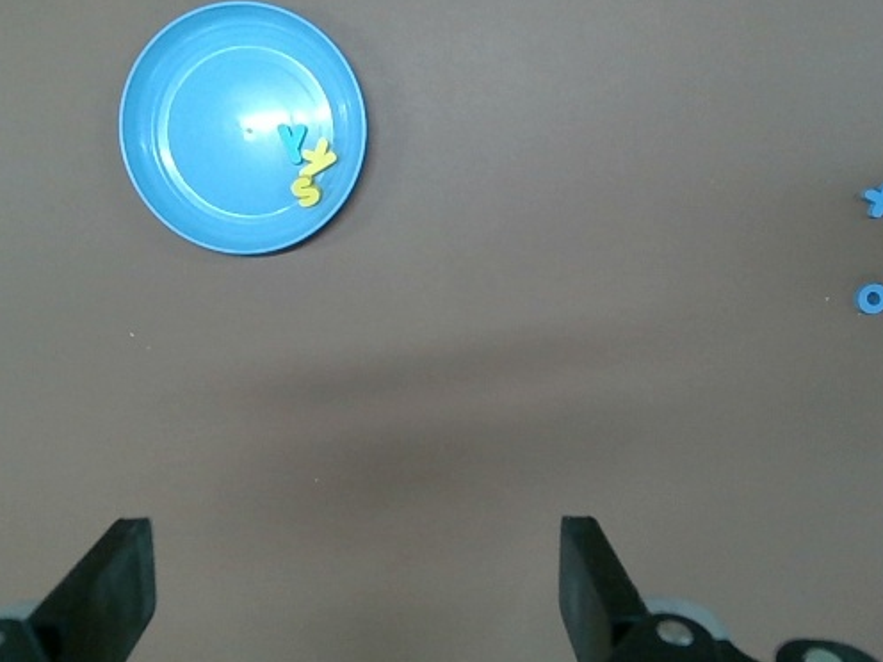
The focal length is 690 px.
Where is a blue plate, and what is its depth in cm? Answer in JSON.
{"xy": [237, 93], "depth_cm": 56.1}
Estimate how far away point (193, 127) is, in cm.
56.4
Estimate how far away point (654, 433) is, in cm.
58.6
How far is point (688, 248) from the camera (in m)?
0.568
